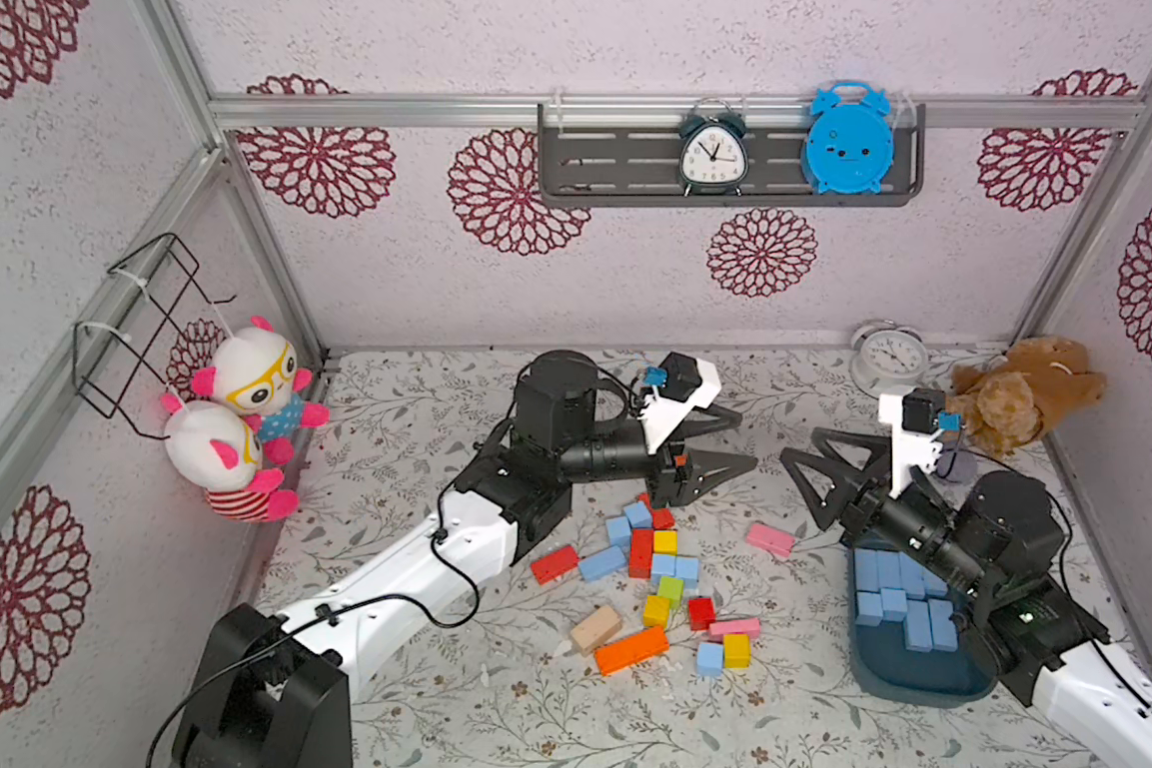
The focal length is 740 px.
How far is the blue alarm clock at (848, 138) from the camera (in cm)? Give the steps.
True size ≈ 14.3 cm
Edges: (848, 82), (848, 194)
Size in the image = 194 - 82 = 112 px
Depth = focal length × true size / size in the image = 740 × 14.3 / 112 = 94.5 cm
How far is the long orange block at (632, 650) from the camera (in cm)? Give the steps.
True size ≈ 9.1 cm
Edges: (597, 664), (666, 637)
Size in the image = √((666 - 597)² + (664 - 637)²) = 74 px
Depth = focal length × true size / size in the image = 740 × 9.1 / 74 = 91.0 cm
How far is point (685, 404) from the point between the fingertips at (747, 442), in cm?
11.3
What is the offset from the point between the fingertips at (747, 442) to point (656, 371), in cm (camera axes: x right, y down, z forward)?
-9.0, -6.2, -10.0
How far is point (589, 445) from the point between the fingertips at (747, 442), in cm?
15.9
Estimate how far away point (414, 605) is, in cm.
48.7
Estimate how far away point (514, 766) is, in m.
0.830
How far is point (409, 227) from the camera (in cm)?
109.9
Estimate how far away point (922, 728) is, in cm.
85.3
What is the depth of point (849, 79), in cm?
93.7
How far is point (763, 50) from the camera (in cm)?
90.8
